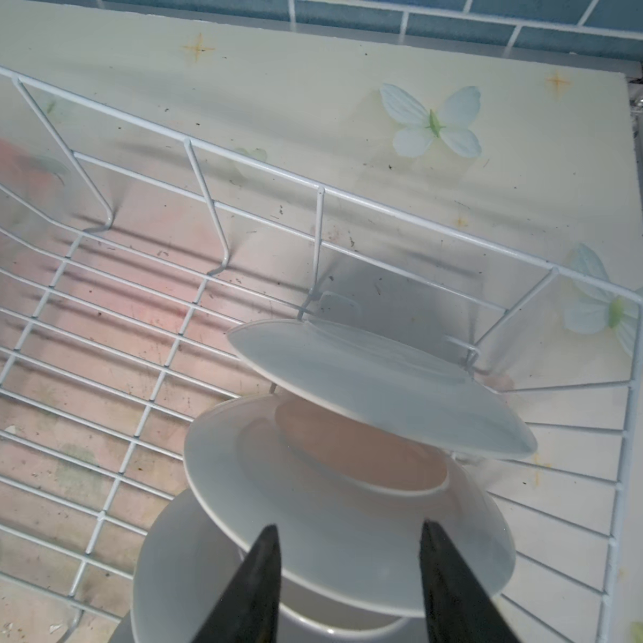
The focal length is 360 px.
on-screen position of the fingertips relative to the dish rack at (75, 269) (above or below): Below
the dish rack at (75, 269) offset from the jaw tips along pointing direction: 246 mm
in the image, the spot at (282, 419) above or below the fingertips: Above
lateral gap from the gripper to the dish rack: Left by 232 mm
